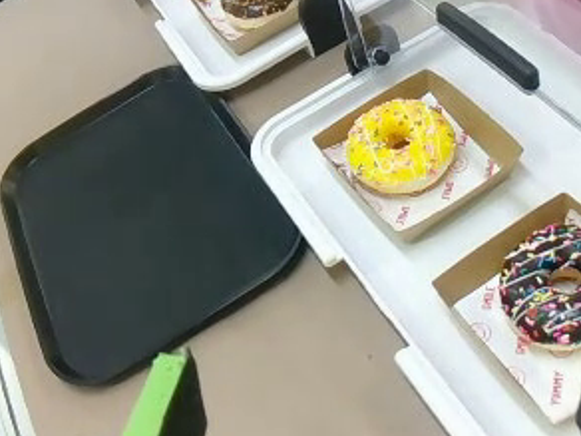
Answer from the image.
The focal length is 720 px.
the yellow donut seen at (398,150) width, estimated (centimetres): 9.2
